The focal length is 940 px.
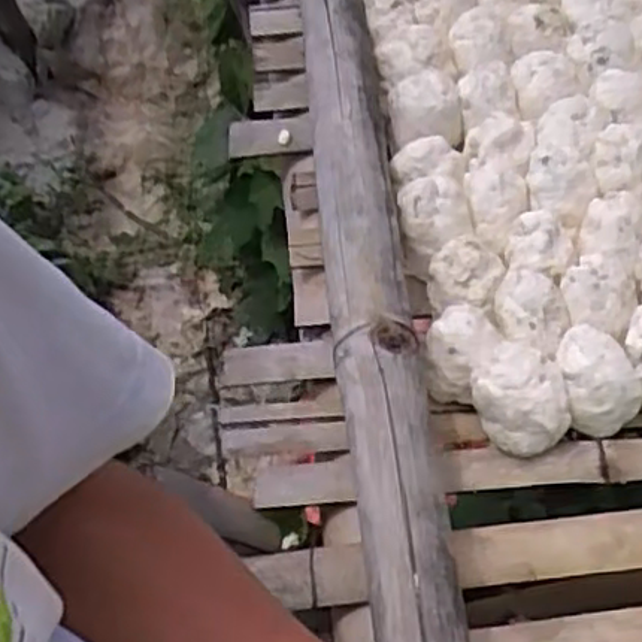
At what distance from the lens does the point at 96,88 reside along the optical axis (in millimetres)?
2081

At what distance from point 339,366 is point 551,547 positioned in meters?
0.195

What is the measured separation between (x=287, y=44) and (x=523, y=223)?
37.2 cm

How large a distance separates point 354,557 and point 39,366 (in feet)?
1.193

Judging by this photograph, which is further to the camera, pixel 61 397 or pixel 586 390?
pixel 586 390

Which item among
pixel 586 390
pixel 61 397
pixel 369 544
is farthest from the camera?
pixel 586 390

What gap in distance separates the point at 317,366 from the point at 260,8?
0.483 metres

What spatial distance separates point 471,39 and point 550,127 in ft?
0.448

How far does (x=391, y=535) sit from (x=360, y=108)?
0.387 meters

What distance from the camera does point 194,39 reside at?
2145 mm

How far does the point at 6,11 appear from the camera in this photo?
205.3 cm

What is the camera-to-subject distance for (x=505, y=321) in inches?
27.70

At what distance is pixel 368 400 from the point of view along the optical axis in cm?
63.1

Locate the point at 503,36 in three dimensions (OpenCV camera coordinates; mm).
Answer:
(175, -270, 884)

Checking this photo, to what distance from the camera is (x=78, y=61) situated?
2.083 metres

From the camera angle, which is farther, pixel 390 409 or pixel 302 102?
pixel 302 102

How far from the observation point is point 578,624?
0.601 m

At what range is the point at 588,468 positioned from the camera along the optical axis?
0.673 m

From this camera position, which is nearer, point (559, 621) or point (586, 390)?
point (559, 621)

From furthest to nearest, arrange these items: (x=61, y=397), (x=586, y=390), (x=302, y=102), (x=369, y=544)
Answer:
1. (x=302, y=102)
2. (x=586, y=390)
3. (x=369, y=544)
4. (x=61, y=397)

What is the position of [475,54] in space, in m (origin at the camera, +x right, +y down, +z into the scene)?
(0.147, -0.250, 0.876)

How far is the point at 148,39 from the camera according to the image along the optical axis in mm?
2137

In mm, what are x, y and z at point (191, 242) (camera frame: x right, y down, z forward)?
(-242, -149, 1849)
